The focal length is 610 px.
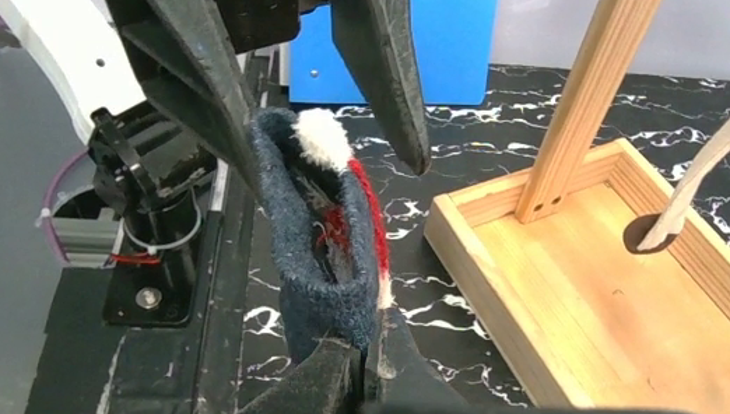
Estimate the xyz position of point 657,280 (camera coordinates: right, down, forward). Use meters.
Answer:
(0.284, 0.071, 0.567)

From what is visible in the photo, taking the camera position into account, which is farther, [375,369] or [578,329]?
[578,329]

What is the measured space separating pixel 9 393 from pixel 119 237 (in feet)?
0.495

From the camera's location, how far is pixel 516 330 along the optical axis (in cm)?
47.9

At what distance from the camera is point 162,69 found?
20.1 cm

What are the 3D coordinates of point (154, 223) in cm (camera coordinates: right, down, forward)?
(-17.0, 1.4, 50.2)

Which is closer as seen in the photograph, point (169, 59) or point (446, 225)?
point (169, 59)

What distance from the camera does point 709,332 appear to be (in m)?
0.533

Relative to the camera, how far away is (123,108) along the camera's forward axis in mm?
450

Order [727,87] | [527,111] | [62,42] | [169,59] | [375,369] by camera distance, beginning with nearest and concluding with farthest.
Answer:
[375,369] → [169,59] → [62,42] → [527,111] → [727,87]

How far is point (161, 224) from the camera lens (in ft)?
1.656

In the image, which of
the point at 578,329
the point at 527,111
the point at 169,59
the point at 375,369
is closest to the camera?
the point at 375,369

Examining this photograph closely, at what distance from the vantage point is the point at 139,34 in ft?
0.615

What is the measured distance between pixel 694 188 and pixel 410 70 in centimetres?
26.4

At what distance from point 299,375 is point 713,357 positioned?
54.1 centimetres

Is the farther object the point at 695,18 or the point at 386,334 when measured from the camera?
the point at 695,18

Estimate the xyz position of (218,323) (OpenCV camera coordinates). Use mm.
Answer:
(-123, 99, 516)

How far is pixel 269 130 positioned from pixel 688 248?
0.539 meters

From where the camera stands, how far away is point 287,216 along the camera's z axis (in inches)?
5.57

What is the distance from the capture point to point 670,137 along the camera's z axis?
0.714m

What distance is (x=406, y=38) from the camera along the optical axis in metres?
0.177

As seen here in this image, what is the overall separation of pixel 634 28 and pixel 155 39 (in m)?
0.367
